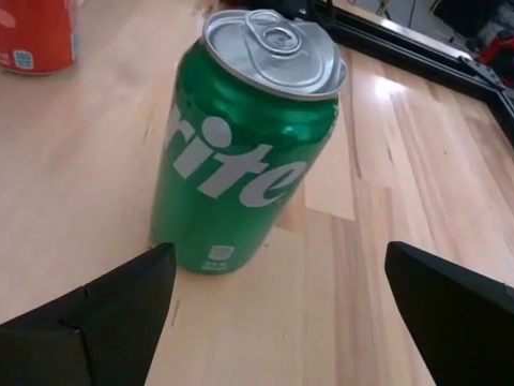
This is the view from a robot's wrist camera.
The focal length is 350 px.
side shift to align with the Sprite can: 1 cm to the left
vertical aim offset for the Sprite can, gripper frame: 3 cm up
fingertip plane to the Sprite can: 2 cm
